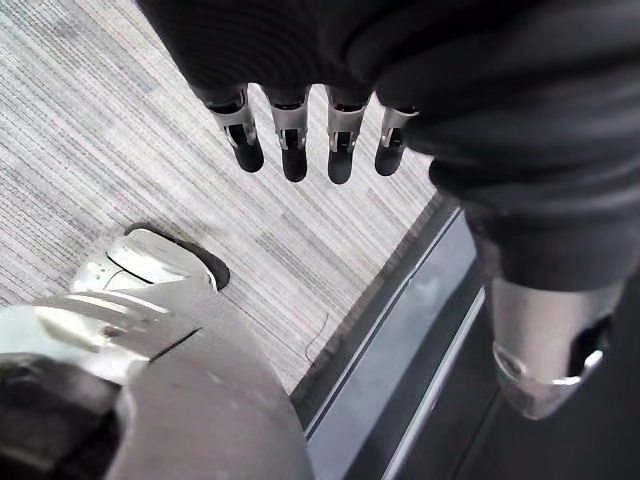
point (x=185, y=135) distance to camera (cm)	55.5
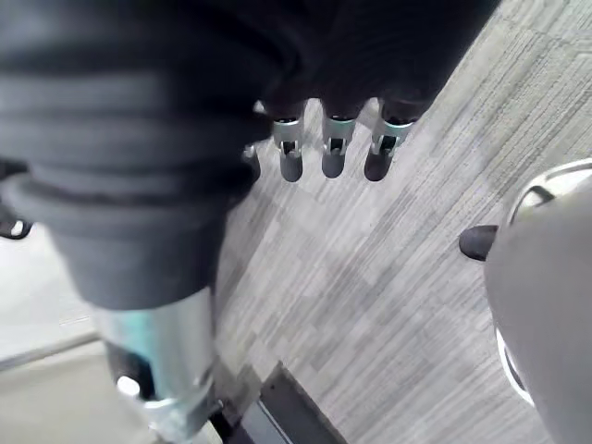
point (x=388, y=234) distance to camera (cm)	62.0
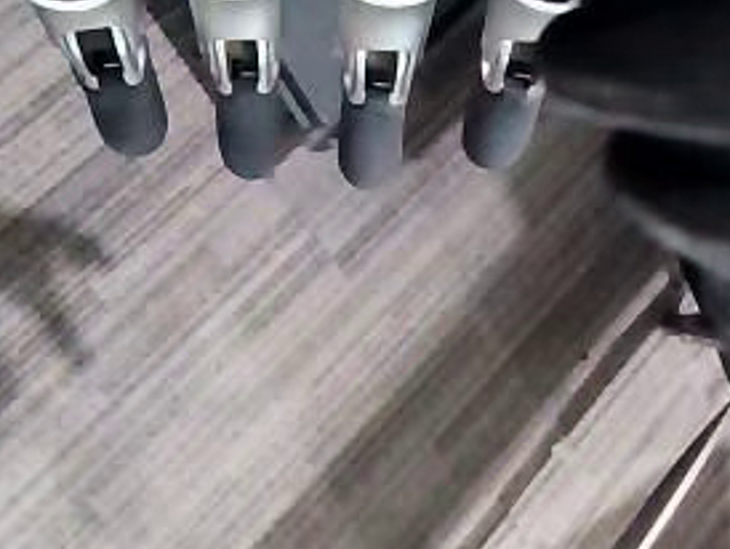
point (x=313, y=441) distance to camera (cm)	73.7
